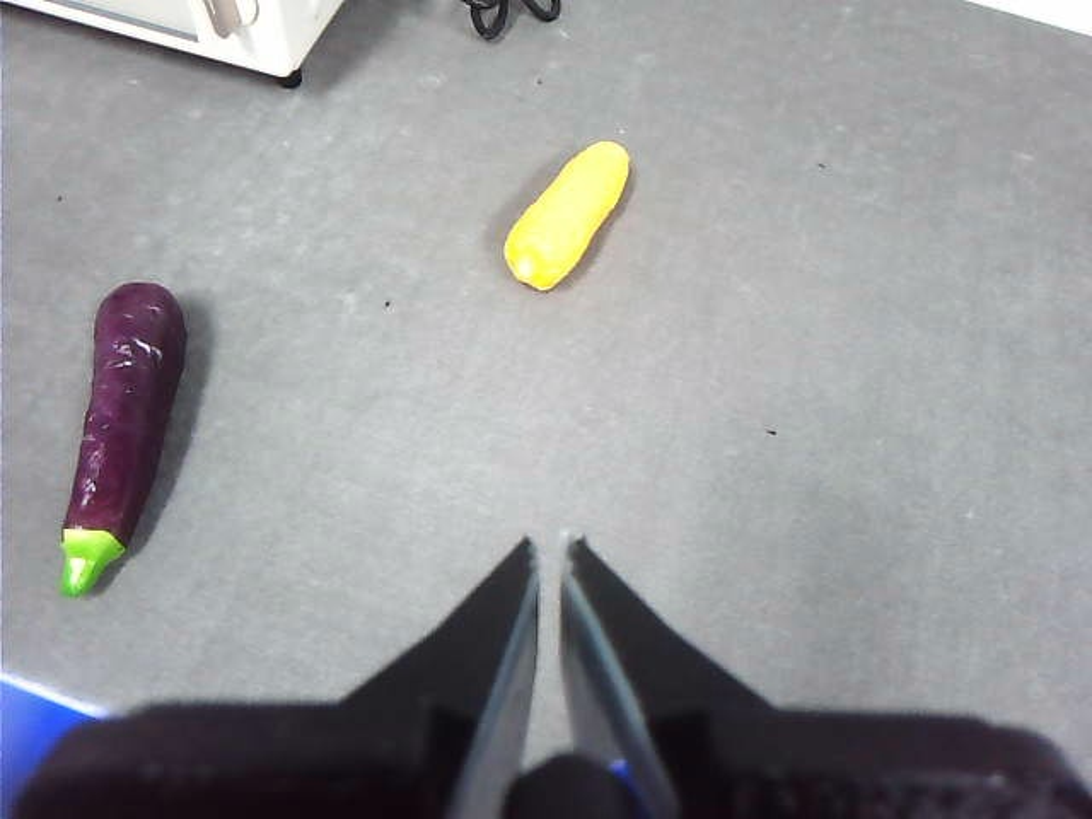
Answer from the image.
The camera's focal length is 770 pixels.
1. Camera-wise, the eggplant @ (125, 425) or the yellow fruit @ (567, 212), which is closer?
The eggplant.
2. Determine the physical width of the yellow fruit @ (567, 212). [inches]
1.7 inches.
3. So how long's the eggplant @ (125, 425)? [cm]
15.2 centimetres.
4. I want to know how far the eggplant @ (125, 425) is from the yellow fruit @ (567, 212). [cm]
27.1 centimetres.
